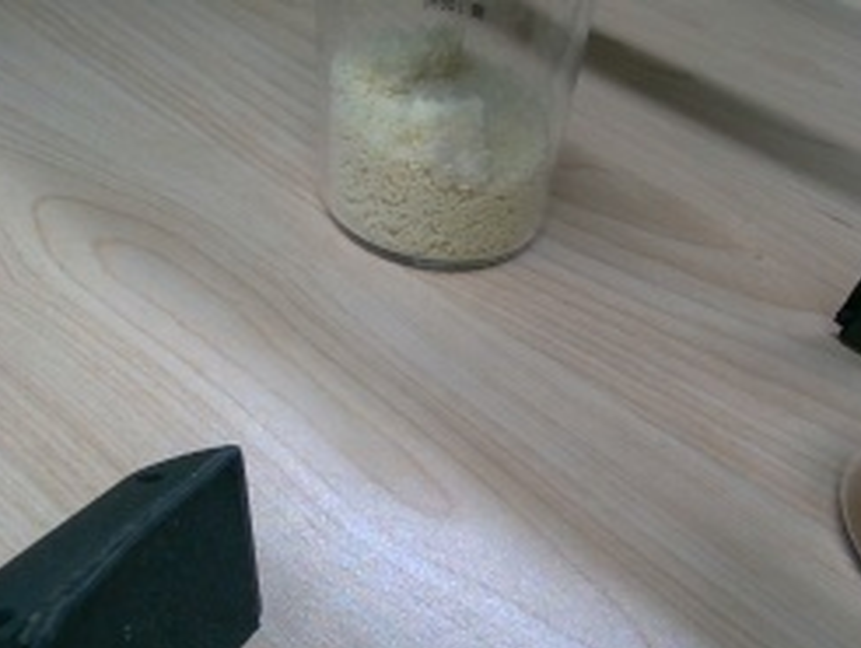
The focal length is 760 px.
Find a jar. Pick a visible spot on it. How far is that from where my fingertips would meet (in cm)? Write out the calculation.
Where the fingertips would meet: at (607, 478), depth ≈ 11.2 cm
Jar: at (449, 68), depth ≈ 15.3 cm
Ahead = object depth - fingertip depth = 15.3 - 11.2 = 4.1 cm
Right of the fingertips ≈ -2.9 cm
Down from the fingertips ≈ -8.0 cm
Straight-line distance = sqrt(ahead^2 + right^2 + down^2) = sqrt(4.1^2 + (-2.9)^2 + (-8.0)^2) = 9.4 cm
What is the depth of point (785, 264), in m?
0.219
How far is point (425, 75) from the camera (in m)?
0.154
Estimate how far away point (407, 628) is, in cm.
12.2
